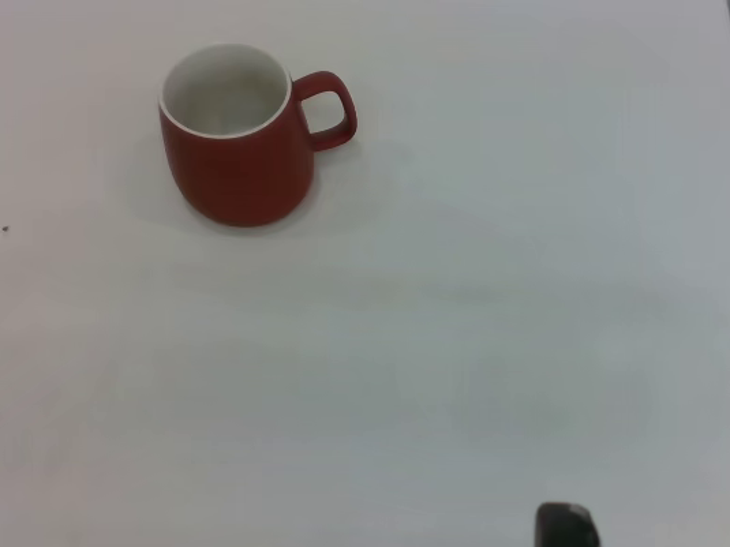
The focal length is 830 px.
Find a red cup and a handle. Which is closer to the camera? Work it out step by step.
Red cup: pixel (240, 143), depth: about 49.1 cm
Handle: pixel (317, 82), depth: about 54.3 cm
Comparison: 49.1 < 54.3
Closer to the camera: red cup
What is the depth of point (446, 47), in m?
0.634
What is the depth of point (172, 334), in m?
0.516
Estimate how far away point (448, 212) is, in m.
0.562
